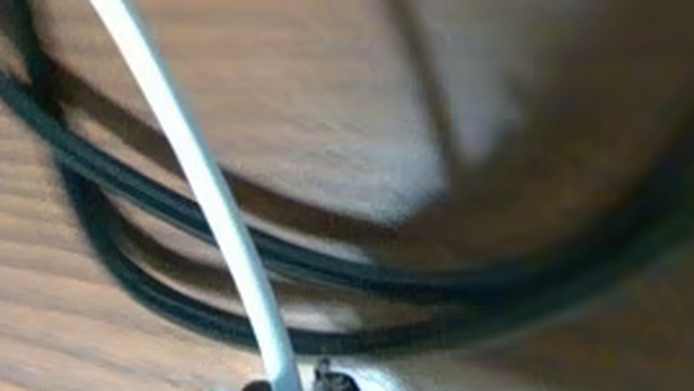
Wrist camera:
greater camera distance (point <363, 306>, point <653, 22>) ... point <363, 306>
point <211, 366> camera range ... 12.5 cm
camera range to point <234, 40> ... 11.1 cm
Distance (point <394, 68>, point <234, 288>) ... 4.0 cm
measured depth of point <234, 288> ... 12.0 cm
